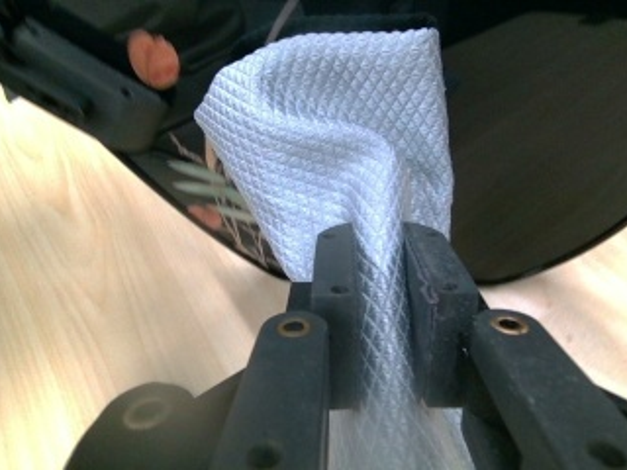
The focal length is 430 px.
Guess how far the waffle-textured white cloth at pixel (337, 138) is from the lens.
~9.8cm
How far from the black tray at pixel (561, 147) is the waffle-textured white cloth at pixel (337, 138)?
~7.2cm
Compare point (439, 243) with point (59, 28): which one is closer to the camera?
point (439, 243)
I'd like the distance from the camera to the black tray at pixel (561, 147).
~12.1cm
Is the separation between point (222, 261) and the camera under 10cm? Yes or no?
no
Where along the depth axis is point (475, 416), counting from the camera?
~7.1cm
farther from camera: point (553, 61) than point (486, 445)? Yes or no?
yes
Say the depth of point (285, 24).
~9.0cm
